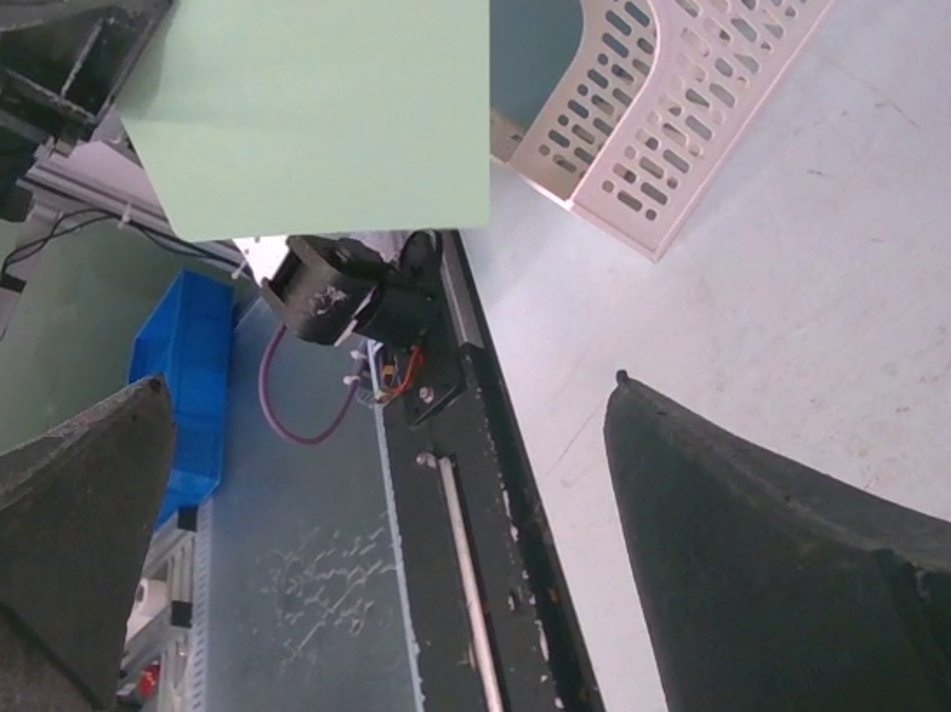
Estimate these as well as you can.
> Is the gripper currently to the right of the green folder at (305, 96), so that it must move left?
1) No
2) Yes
2
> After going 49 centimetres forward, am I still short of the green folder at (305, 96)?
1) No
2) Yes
1
